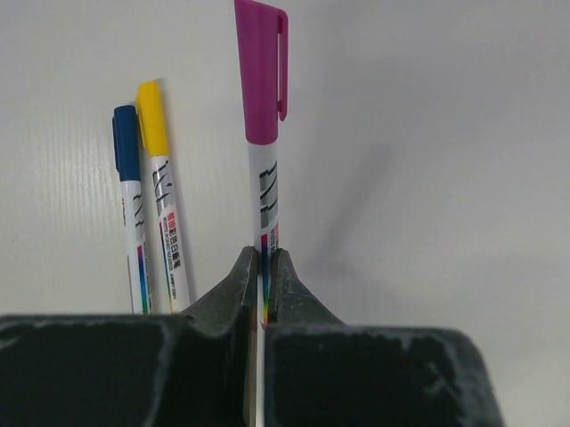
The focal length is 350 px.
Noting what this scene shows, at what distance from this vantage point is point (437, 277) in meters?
0.200

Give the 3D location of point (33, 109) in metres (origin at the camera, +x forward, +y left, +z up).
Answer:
(0.198, 0.144, 0.061)

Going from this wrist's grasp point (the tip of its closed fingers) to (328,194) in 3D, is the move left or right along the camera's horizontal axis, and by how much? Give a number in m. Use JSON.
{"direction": "right", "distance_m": 0.024}

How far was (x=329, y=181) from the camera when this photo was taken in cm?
20.1

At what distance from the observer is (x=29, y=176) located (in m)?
0.196

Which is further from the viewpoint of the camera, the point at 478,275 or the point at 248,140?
the point at 478,275

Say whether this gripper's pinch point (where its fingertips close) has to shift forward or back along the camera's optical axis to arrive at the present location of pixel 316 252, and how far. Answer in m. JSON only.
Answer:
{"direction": "forward", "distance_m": 0.049}

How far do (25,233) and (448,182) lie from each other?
24.4cm

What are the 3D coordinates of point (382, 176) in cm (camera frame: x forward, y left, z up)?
(20.2, -5.7, 2.3)

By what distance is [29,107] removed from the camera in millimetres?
198

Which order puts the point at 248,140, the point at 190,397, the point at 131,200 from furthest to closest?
the point at 131,200
the point at 248,140
the point at 190,397

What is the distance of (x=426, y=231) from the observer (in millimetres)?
201

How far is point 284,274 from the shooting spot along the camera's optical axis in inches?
4.35

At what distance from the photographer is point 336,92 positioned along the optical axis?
0.204 m

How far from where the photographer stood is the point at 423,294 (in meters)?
0.199

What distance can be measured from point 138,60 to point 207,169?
7.6 cm

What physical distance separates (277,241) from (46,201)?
14.3 centimetres

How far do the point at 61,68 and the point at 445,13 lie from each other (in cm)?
23.0

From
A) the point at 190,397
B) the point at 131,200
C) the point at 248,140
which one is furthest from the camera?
the point at 131,200

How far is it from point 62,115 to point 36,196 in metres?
0.049

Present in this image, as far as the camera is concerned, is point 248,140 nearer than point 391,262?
Yes

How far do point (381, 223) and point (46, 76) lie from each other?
0.211m

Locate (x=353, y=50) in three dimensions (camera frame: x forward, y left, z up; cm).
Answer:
(20.6, -4.1, 9.8)

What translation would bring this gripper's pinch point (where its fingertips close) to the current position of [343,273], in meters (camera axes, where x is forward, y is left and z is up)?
(0.049, -0.033, -0.014)

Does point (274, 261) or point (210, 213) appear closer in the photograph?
point (274, 261)

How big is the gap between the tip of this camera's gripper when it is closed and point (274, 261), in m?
0.022

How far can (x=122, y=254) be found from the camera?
0.640 ft
